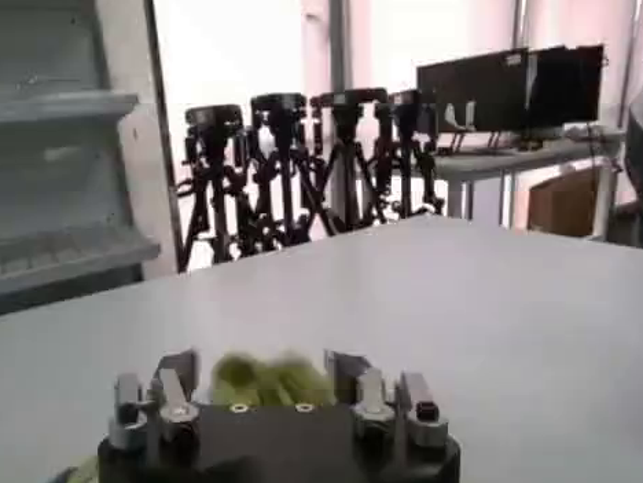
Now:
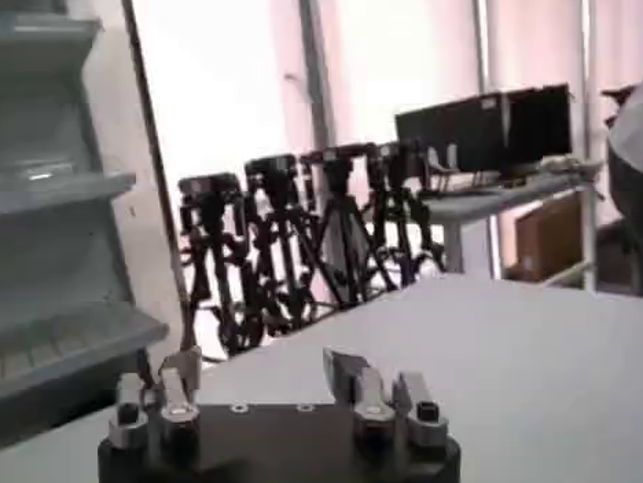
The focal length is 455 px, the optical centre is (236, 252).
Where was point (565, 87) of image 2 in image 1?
[600, 48]
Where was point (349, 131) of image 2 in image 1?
[367, 78]
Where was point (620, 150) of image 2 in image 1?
[640, 116]
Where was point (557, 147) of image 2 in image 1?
[581, 114]
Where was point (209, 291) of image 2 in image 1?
[208, 223]
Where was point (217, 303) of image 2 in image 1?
[214, 234]
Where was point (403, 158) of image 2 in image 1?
[415, 108]
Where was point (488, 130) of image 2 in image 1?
[509, 88]
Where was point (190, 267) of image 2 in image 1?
[189, 197]
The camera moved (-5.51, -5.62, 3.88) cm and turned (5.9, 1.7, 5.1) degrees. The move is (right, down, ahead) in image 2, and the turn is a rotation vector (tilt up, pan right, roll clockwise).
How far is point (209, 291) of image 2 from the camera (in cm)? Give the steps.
Same point in image 1: (208, 223)
Lens distortion: small
With the camera's turn undone = (208, 223) rotated by (-5.9, -1.7, -5.1) degrees = (194, 273)
Parallax in y = 273 − 291 = -18 px
Pixels from centre = 273 − 252 = 21 px
Depth = (focal length × move down − pixels from centre × move ahead) / parallax = (455 × (-5.62) − 21 × 3.88) / (-18) = (-2557.1 − 81.48) / (-18) = -2638.58 / (-18) = 146.6 cm
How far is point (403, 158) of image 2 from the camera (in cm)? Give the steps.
Same point in image 1: (415, 108)
Lens distortion: small
With the camera's turn undone = (415, 108) rotated by (-5.9, -1.7, -5.1) degrees = (384, 145)
Parallax in x = 384 − 403 = -19 px
Pixels from centre = 384 − 236 = 148 px
Depth = (focal length × move right − pixels from centre × move ahead) / parallax = (455 × (-5.51) − 148 × 3.88) / (-19) = (-2507.05 − 574.24) / (-19) = -3081.29 / (-19) = 162.2 cm
